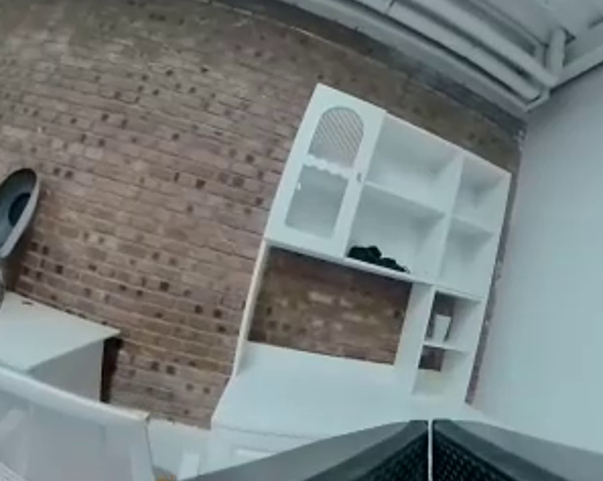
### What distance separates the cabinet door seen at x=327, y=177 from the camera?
About 1209 millimetres

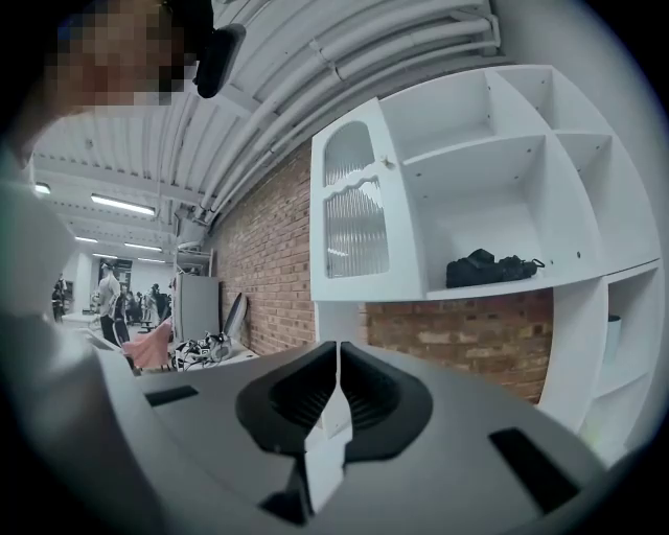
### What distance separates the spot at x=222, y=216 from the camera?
About 2404 millimetres

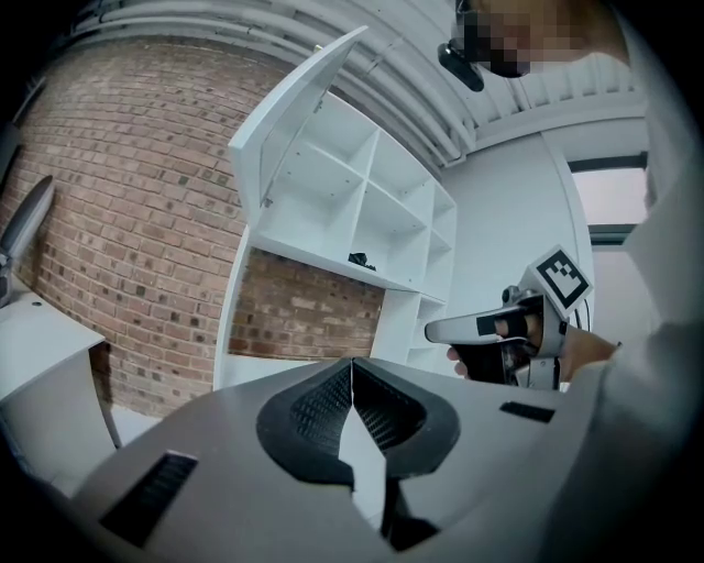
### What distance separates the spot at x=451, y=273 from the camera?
About 890 millimetres

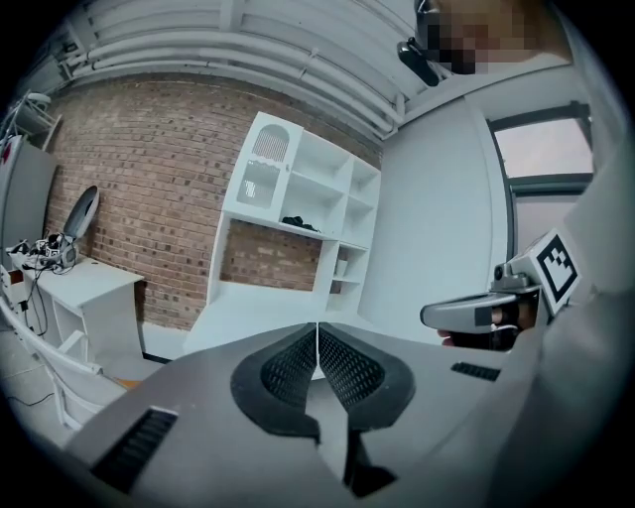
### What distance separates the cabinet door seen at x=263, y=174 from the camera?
About 749 millimetres

